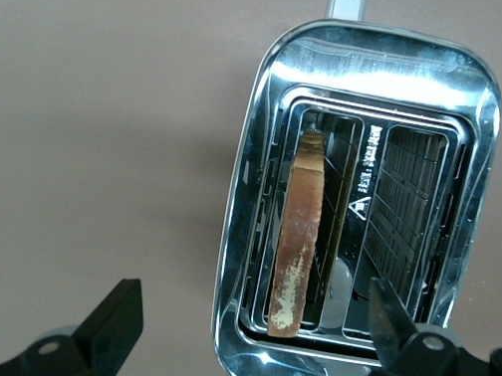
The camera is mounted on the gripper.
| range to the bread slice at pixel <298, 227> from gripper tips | 4 centimeters |
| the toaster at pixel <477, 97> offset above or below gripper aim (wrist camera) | 8 centimeters up |
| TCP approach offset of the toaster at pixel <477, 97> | 7 centimeters |
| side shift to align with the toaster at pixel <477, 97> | 13 centimeters right |
